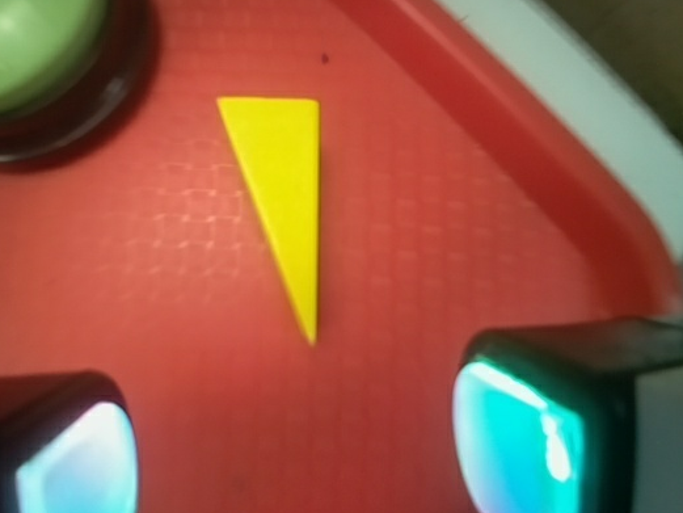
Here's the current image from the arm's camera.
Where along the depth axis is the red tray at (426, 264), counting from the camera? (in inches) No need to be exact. Approximately 6 inches.
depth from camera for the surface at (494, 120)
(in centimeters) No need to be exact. Approximately 14 centimeters.
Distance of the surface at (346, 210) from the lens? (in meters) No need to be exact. Approximately 0.14 meters.
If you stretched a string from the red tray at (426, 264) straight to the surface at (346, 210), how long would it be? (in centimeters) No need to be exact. Approximately 3 centimeters.
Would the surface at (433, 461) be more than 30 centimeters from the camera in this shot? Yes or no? No.
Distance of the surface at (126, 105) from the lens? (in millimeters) Approximately 138 millimeters.
